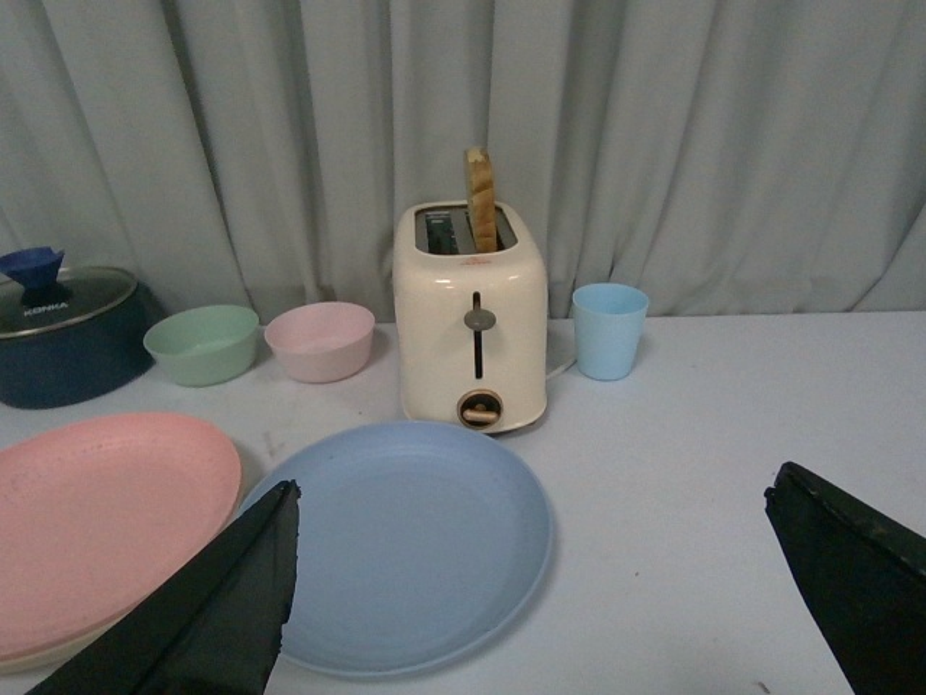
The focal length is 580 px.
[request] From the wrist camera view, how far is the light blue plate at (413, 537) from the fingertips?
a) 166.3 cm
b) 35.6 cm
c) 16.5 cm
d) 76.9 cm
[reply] b
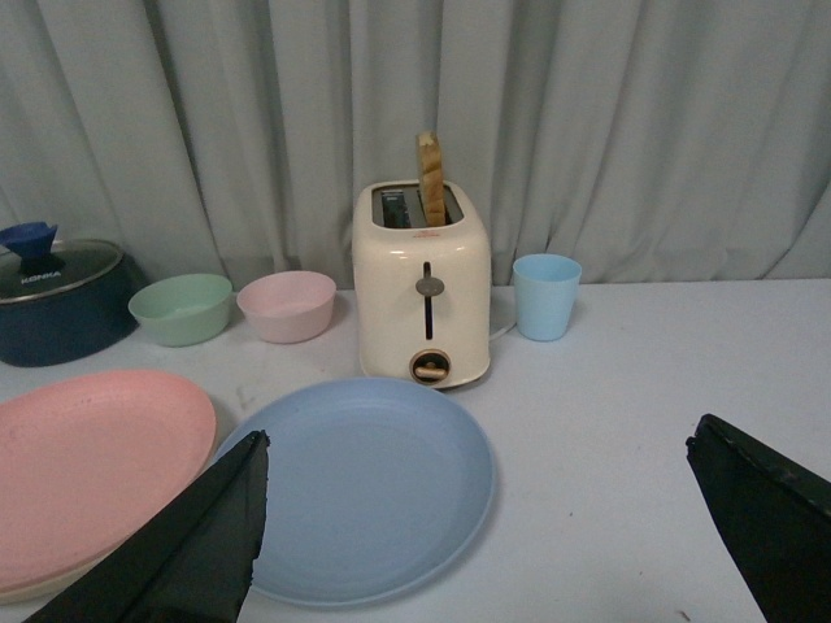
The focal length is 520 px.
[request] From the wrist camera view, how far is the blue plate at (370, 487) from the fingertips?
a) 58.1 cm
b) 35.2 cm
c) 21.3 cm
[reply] b
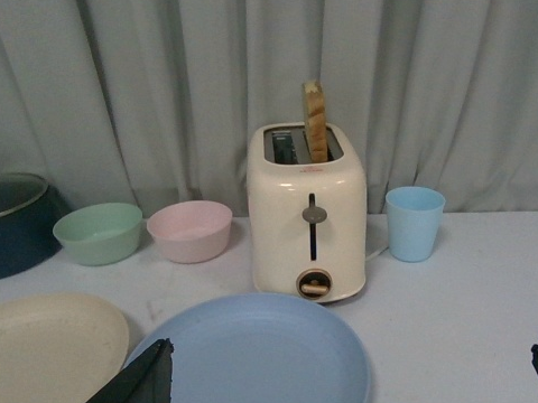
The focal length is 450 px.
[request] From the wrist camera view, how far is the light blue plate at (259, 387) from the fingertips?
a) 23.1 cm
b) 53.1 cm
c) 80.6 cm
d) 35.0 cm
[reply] d
